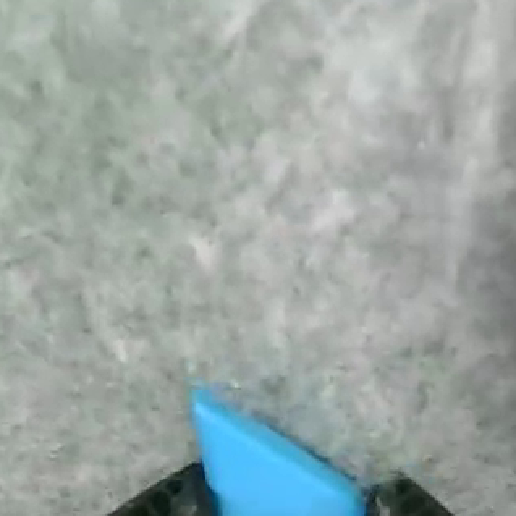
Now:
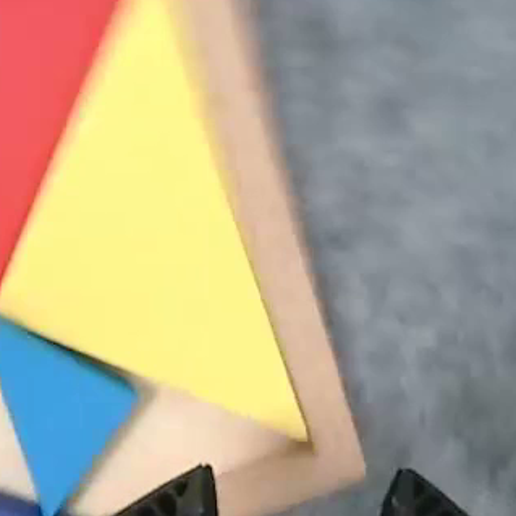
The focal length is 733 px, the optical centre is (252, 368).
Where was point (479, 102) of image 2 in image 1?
out of view
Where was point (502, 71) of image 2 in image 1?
out of view
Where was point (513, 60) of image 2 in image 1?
out of view
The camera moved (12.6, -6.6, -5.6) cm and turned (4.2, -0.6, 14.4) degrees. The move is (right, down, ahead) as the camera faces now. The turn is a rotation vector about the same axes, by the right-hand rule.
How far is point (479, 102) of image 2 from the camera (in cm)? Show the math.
In image 1: out of view, so can't triangulate
Depth by eye: about 15.7 cm
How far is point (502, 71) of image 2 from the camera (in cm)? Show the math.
In image 1: out of view, so can't triangulate
Depth by eye: about 15.5 cm
